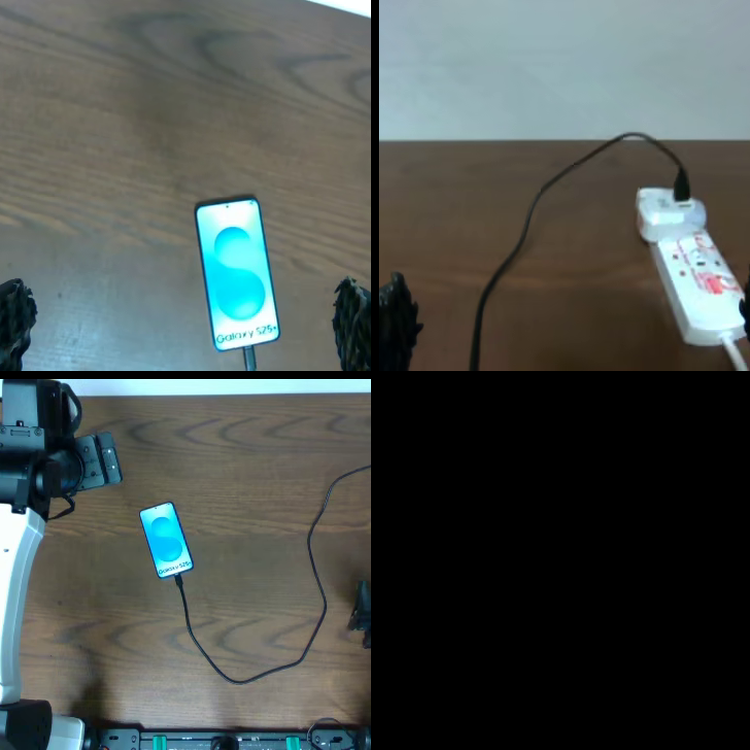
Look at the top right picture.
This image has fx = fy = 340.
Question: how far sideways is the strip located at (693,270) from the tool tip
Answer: Right: 0.115 metres

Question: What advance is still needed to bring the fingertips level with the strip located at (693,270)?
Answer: 0.182 metres

